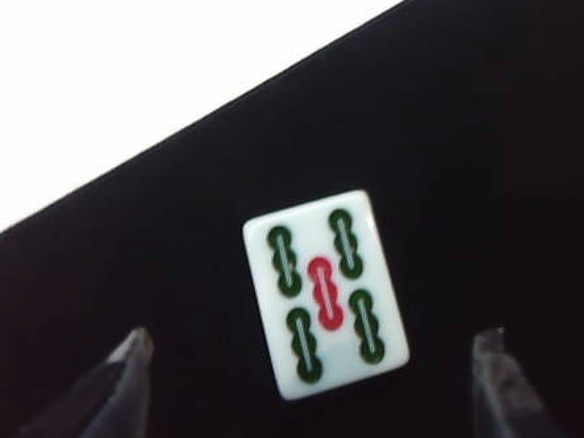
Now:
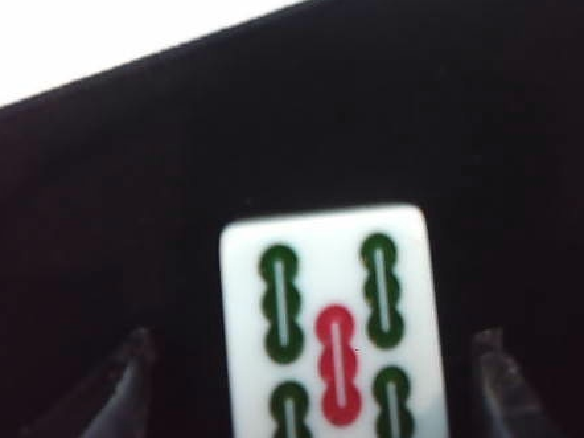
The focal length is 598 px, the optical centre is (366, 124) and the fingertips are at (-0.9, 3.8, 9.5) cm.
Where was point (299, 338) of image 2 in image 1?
[298, 280]
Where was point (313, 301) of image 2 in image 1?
[304, 256]
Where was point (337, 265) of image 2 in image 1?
[315, 233]
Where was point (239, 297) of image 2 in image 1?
[258, 261]
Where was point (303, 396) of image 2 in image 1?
[306, 315]
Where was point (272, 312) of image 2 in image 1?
[280, 267]
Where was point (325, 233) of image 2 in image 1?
[305, 215]
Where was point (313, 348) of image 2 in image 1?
[308, 285]
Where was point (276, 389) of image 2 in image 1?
[289, 313]
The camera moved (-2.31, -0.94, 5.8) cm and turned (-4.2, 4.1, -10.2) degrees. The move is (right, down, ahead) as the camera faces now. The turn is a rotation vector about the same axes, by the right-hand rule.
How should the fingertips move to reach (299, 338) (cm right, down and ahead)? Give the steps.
In image 1: (298, 280)
Lens distortion: small
Corrected for the turn = (298, 280) rotated by (4.2, -4.1, 10.2) degrees = (233, 218)
Shift in y = 218 - 338 = -120 px
Pixels from centre = 218 - 124 = 94 px
Depth = (focal length * move down - pixels from centre * move ahead) / shift = (598 * (-0.94) - 94 * 5.8) / (-120) = (-562.12 - 545.2) / (-120) = -1107.32 / (-120) = 9.2 cm
Right of the camera = (x - centre x) * depth / focal length = (299 - 366) * 9.2 / 598 = -1.0 cm
Down from the camera = (y - centre y) * depth / focal length = (338 - 124) * 9.2 / 598 = 3.3 cm
From the fingertips = (right, down, depth) - fingertips = (-1.0, 3.3, 9.2) - (-0.9, 3.8, 9.5) = (-0.1, -0.5, -0.3) cm
Between the fingers? yes
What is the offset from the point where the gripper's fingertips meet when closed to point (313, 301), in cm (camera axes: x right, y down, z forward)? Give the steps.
In image 1: (304, 256)
Lens distortion: small
Corrected for the turn = (304, 256) rotated by (4.2, -4.1, 10.2) degrees = (243, 195)
Shift in y = 195 - 301 = -106 px
Pixels from centre = 195 - 124 = 71 px
Depth = (focal length * move down - pixels from centre * move ahead) / shift = (598 * (-0.94) - 71 * 5.8) / (-106) = (-562.12 - 411.8) / (-106) = -973.92 / (-106) = 9.2 cm
Right of the camera = (x - centre x) * depth / focal length = (313 - 366) * 9.2 / 598 = -0.8 cm
Down from the camera = (y - centre y) * depth / focal length = (301 - 124) * 9.2 / 598 = 2.7 cm
From the fingertips = (right, down, depth) - fingertips = (-0.8, 2.7, 9.2) - (-0.9, 3.8, 9.5) = (0.1, -1.1, -0.3) cm
Between the fingers? maybe
